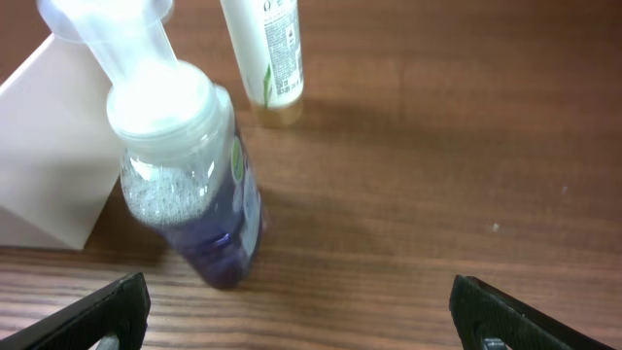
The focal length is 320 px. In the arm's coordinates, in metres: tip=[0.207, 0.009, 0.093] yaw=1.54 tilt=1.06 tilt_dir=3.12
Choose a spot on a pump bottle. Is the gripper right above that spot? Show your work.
Pump bottle: at (190, 175)
Spot straight below the gripper: (311, 343)
Offset right in the image ≈ -0.048 m
Offset up in the image ≈ 0.048 m
Image right, in the arm's axes = (cos(yaw), sin(yaw)) = (cos(1.54), sin(1.54)) = (0.031, 1.000)
Image up, in the arm's axes = (-sin(yaw), cos(yaw)) = (-1.000, 0.031)
Move = offset right × image right + offset up × image up = -0.048 × (0.031, 1.000) + 0.048 × (-1.000, 0.031) = (-0.049, -0.047) m
New position = tip + move = (0.207, 0.009) + (-0.049, -0.047) = (0.158, -0.038) m
Length of the move = √((-0.049)² + (-0.047)²) = 0.068 m
Lined up (within 0.02 m)? 0.068 ≥ 0.02, so no
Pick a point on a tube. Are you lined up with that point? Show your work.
Tube: at (264, 53)
Spot straight below the gripper: (311, 343)
Offset right in the image ≈ -0.032 m
Offset up in the image ≈ 0.170 m
Image right, in the arm's axes = (cos(yaw), sin(yaw)) = (cos(1.54), sin(1.54)) = (0.031, 1.000)
Image up, in the arm's axes = (-sin(yaw), cos(yaw)) = (-1.000, 0.031)
Move = offset right × image right + offset up × image up = -0.032 × (0.031, 1.000) + 0.170 × (-1.000, 0.031) = (-0.171, -0.027) m
New position = tip + move = (0.207, 0.009) + (-0.171, -0.027) = (0.036, -0.018) m
Length of the move = √((-0.171)² + (-0.027)²) = 0.173 m
Lined up (within 0.02 m)? 0.173 ≥ 0.02, so no
